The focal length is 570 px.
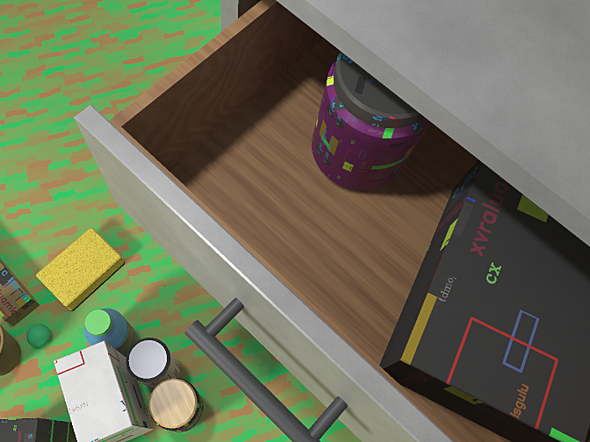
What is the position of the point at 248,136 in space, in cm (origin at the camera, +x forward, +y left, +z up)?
(44.6, 3.6, 6.7)

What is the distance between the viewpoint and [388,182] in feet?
1.428

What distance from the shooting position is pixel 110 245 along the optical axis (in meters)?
0.819

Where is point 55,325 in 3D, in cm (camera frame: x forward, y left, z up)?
(80.4, 34.5, -15.1)

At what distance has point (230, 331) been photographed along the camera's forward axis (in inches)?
32.57

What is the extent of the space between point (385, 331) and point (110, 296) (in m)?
0.544

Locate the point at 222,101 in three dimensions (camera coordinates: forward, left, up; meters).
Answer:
(0.417, 0.053, 0.088)

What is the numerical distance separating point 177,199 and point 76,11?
0.866 m

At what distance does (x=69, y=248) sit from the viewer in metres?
0.810

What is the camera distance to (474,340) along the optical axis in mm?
341

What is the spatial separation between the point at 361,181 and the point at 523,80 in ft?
0.438

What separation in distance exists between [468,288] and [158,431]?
0.564 meters

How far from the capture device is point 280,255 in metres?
0.413

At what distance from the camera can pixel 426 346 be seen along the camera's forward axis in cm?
33.7

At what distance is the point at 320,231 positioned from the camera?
423 millimetres

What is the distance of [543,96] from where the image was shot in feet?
1.040

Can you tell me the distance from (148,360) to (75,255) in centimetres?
22.9

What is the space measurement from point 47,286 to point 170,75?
1.797ft
